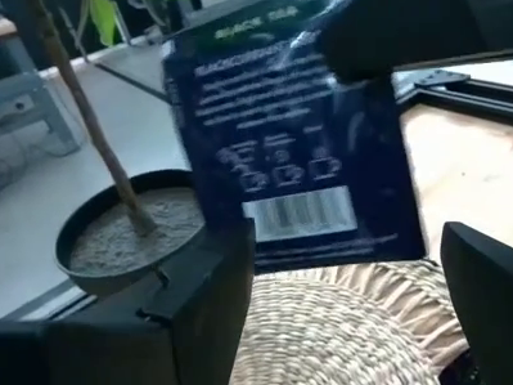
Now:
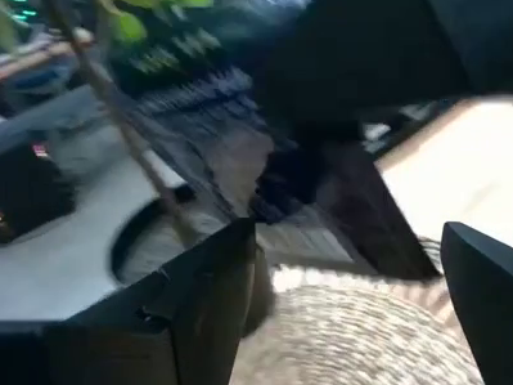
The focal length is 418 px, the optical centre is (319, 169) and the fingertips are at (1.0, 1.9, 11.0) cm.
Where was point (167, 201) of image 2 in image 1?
[124, 192]
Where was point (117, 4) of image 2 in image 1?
out of view
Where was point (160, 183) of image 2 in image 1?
[118, 173]
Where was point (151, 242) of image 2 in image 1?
[101, 234]
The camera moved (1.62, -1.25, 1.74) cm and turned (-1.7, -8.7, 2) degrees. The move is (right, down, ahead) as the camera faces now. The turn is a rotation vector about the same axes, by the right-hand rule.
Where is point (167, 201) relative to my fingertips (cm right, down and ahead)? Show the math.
Same point in image 1: (124, 192)
Lens distortion: small
Corrected for the turn = (124, 192) rotated by (1.7, 8.7, -2) degrees = (198, 184)
Shift in x = 198 - 167 = 31 px
Pixels from centre = 198 - 319 = -121 px
Depth = (focal length * move right - pixels from centre * move ahead) / shift = (418 * 1.62 - (-121) * 1.74) / 31 = (677.16 - (-210.54)) / 31 = 887.7 / 31 = 28.6 cm
Right of the camera = (x - centre x) * depth / focal length = (167 - 319) * 28.6 / 418 = -10.4 cm
Down from the camera = (y - centre y) * depth / focal length = (201 - 169) * 28.6 / 418 = 2.2 cm
From the fingertips = (right, down, depth) - fingertips = (-10.4, 2.2, 28.6) - (1.0, 1.9, 11.0) = (-11.4, 0.3, 17.6) cm
Is that point where the fingertips would close? no
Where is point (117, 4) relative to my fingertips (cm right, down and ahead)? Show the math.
Same point in image 1: out of view, so can't triangulate
Estimated depth: about 20.5 cm
Right of the camera = (x - centre x) * depth / focal length = (117 - 319) * 20.5 / 418 = -9.9 cm
Down from the camera = (y - centre y) * depth / focal length = (4 - 169) * 20.5 / 418 = -8.1 cm
From the fingertips = (right, down, depth) - fingertips = (-9.9, -8.1, 20.5) - (1.0, 1.9, 11.0) = (-10.9, -10.0, 9.5) cm
Is that point where the fingertips would close? no
